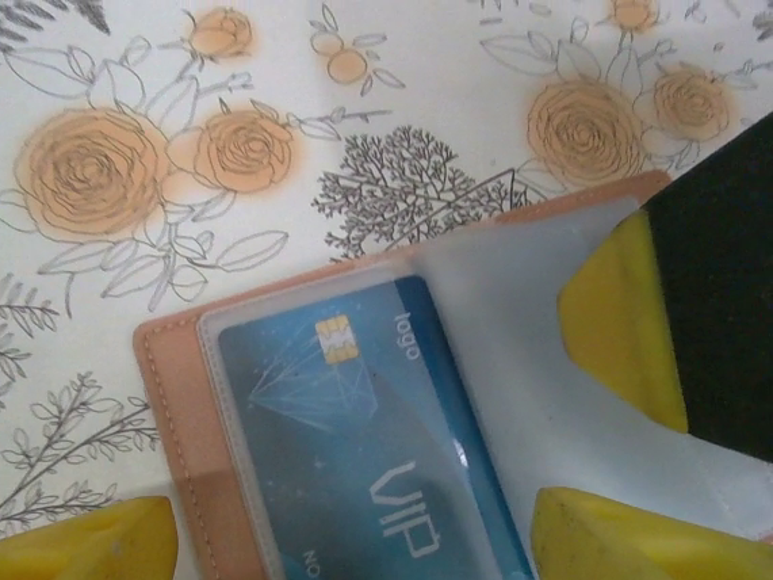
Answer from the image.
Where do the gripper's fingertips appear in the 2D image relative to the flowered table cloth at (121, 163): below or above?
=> Below.
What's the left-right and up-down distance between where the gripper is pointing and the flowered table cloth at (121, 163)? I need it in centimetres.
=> 6.4 left, 4.9 up
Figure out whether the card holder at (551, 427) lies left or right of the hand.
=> right
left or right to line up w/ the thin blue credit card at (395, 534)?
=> right
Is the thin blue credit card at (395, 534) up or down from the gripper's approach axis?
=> down
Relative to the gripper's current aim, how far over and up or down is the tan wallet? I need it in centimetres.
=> 4.5 left, 0.5 up
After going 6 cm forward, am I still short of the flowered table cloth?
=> Yes.
